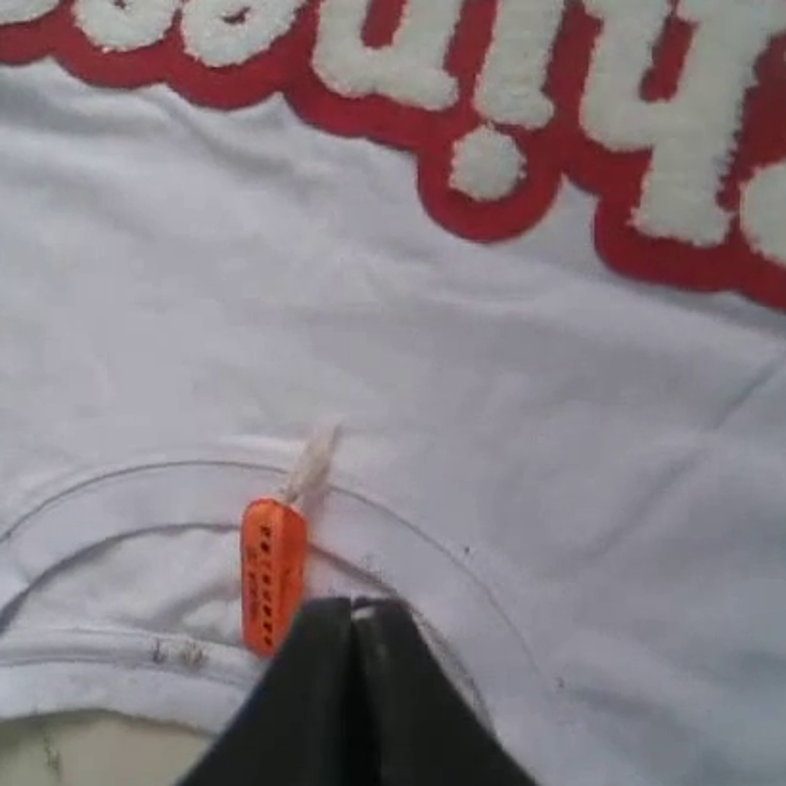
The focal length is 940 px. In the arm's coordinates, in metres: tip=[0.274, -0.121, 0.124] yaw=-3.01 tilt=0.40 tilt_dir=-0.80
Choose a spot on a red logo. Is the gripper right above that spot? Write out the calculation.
Red logo: pixel (765, 148)
Where the gripper would land: (479, 516)
Gap right in the picture ≈ 0.070 m
Gap up in the picture ≈ 0.095 m
Picture right, in the arm's axes = (cos(yaw), sin(yaw)) = (cos(-3.01), sin(-3.01)) = (-0.991, -0.131)
Picture up, in the arm's axes = (-sin(yaw), cos(yaw)) = (0.131, -0.991)
Move = gap right · picture right + gap up · picture up = 0.070 · (-0.991, -0.131) + 0.095 · (0.131, -0.991) = (-0.057, -0.103) m
New position = tip + move = (0.274, -0.121) + (-0.057, -0.103) = (0.217, -0.224) m
Distance to move = √((-0.057)² + (-0.103)²) = 0.118 m
Lined up (within 0.02 m)? 0.118 ≥ 0.02, so no
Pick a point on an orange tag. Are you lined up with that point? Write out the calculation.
Orange tag: pixel (271, 531)
Where the gripper would land: (479, 516)
Gap right in the picture ≈ -0.053 m
Gap up in the picture ≈ -0.003 m
Picture right, in the arm's axes = (cos(yaw), sin(yaw)) = (cos(-3.01), sin(-3.01)) = (-0.991, -0.131)
Picture up, in the arm's axes = (-sin(yaw), cos(yaw)) = (0.131, -0.991)
Move = gap right · picture right + gap up · picture up = -0.053 · (-0.991, -0.131) + (-0.003) · (0.131, -0.991) = (0.052, 0.010) m
New position = tip + move = (0.274, -0.121) + (0.052, 0.010) = (0.326, -0.111) m
Distance to move = √(0.052² + 0.010²) = 0.053 m
Lined up (within 0.02 m)? 0.053 ≥ 0.02, so no
